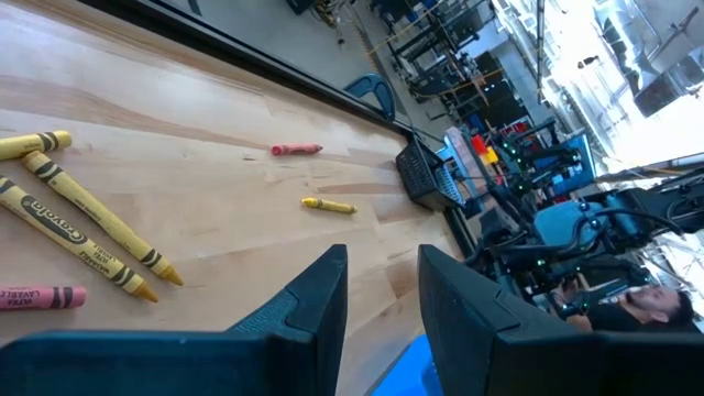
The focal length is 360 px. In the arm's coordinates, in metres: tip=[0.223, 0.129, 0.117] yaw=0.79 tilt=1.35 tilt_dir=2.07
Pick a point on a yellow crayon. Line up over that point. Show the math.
Yellow crayon: pixel (37, 163)
Going straight down, the gripper lands at: (147, 380)
Error right in the picture ~ -0.092 m
Error up in the picture ~ 0.065 m
Picture right, in the arm's axes = (cos(yaw), sin(yaw)) = (cos(0.79), sin(0.79)) = (0.704, 0.710)
Picture up, in the arm's axes = (-sin(yaw), cos(yaw)) = (-0.710, 0.704)
Move = error right * picture right + error up * picture up = -0.092 * (0.704, 0.710) + 0.065 * (-0.710, 0.704) = (-0.111, -0.020) m
New position = tip + move = (0.223, 0.129) + (-0.111, -0.020) = (0.112, 0.109) m
Length of the move = sqrt((-0.111)**2 + (-0.020)**2) = 0.113 m
Lined up before moving (within 0.02 m)? 0.113 >= 0.02, so no
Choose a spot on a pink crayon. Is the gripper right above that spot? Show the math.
Pink crayon: pixel (18, 297)
Going straight down, the gripper lands at: (147, 380)
Error right in the picture ~ -0.062 m
Error up in the picture ~ 0.009 m
Picture right, in the arm's axes = (cos(yaw), sin(yaw)) = (cos(0.79), sin(0.79)) = (0.704, 0.710)
Picture up, in the arm's axes = (-sin(yaw), cos(yaw)) = (-0.710, 0.704)
Move = error right * picture right + error up * picture up = -0.062 * (0.704, 0.710) + 0.009 * (-0.710, 0.704) = (-0.050, -0.038) m
New position = tip + move = (0.223, 0.129) + (-0.050, -0.038) = (0.173, 0.091) m
Length of the move = sqrt((-0.050)**2 + (-0.038)**2) = 0.063 m
Lined up (within 0.02 m)? 0.063 >= 0.02, so no
